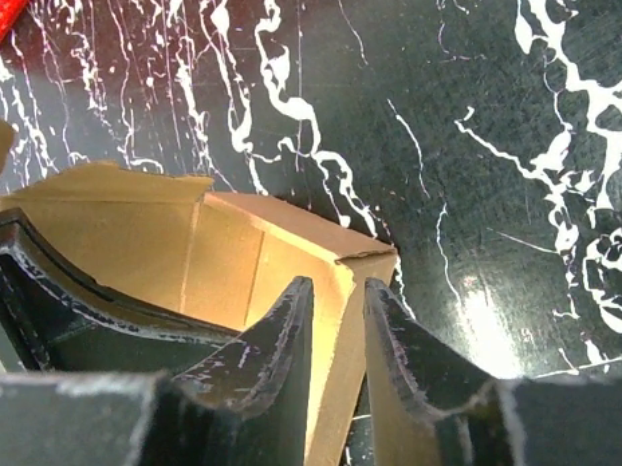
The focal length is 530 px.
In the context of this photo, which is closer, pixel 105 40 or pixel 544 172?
pixel 544 172

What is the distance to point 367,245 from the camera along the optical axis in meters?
0.25

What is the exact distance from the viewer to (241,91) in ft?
1.06

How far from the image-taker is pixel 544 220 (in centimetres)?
21.8

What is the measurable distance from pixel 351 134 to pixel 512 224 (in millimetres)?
97

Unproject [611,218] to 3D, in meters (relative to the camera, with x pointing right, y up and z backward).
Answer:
(0.121, 0.006, -0.202)

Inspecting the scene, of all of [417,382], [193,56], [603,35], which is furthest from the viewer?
[193,56]

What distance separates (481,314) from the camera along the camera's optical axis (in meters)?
0.24

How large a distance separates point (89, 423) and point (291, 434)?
0.05 m

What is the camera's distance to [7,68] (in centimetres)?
51.4

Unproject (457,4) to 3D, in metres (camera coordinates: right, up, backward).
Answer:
(0.068, 0.105, -0.236)

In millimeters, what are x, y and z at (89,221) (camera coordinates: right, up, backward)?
(-100, 5, -243)

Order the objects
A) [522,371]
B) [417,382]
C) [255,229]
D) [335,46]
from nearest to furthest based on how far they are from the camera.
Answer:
[417,382]
[522,371]
[335,46]
[255,229]

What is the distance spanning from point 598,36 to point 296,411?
198 mm

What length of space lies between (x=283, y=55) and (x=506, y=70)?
13.1cm

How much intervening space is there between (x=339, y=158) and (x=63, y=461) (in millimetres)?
257

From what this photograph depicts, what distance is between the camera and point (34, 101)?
0.48 metres

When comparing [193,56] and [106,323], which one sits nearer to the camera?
[106,323]

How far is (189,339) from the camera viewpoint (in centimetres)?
20.4

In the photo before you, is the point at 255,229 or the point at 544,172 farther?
the point at 255,229

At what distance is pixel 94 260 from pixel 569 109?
0.22m

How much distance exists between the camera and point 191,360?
0.682ft

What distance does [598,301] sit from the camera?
207 millimetres
